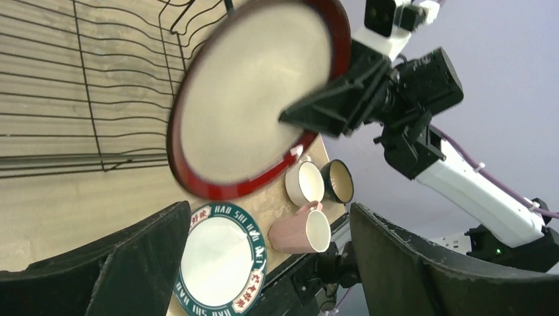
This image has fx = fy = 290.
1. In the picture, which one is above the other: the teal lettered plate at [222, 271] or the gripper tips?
The gripper tips.
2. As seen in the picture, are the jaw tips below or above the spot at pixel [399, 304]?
Above.
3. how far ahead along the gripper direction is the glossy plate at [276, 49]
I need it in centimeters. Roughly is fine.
14 centimeters.
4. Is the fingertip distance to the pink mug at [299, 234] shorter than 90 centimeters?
Yes.
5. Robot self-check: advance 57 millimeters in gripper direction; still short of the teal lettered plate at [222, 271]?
Yes.
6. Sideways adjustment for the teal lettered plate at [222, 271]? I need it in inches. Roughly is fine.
Left 4 inches.
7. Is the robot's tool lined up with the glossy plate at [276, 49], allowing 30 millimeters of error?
Yes.
